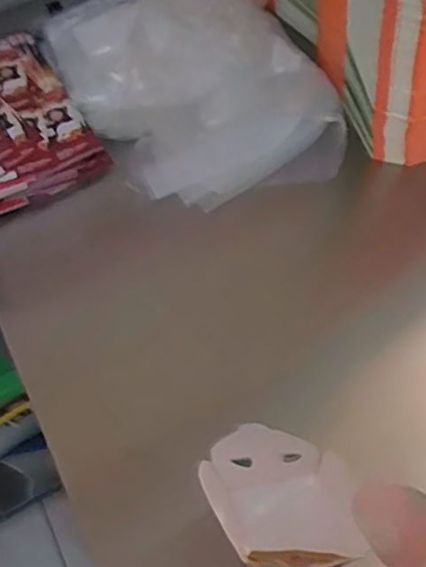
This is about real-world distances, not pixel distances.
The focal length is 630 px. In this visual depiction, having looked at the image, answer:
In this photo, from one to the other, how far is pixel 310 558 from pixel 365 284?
0.658 m

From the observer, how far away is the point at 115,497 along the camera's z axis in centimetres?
136.3

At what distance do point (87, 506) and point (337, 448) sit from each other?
0.566m

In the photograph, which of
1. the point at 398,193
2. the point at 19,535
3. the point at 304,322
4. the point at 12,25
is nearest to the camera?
the point at 398,193

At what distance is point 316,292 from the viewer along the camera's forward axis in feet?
3.545

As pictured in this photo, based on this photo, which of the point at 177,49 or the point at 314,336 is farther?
the point at 314,336

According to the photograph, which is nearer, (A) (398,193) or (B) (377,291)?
(A) (398,193)

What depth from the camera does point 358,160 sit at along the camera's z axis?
2.755 feet

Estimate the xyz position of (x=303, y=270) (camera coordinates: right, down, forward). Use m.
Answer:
(0.150, -0.020, 1.047)

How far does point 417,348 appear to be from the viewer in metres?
1.132

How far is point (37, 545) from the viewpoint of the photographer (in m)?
1.358

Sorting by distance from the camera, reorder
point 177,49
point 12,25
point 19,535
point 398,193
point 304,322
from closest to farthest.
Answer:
point 177,49 → point 398,193 → point 12,25 → point 304,322 → point 19,535

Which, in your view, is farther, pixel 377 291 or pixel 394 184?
pixel 377 291

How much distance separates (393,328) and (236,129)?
0.486 metres

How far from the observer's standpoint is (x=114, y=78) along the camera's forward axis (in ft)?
2.939

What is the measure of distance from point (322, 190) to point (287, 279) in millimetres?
221

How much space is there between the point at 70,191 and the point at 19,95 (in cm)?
15.6

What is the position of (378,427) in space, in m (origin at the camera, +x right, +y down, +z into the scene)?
(0.326, 0.284, 1.212)

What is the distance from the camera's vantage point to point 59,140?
2.941 feet

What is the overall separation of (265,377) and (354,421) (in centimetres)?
19.5

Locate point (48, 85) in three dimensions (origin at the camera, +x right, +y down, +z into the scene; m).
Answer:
(-0.245, -0.294, 0.988)

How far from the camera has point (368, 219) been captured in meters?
0.965

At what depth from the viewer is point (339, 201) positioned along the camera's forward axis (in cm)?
90.9
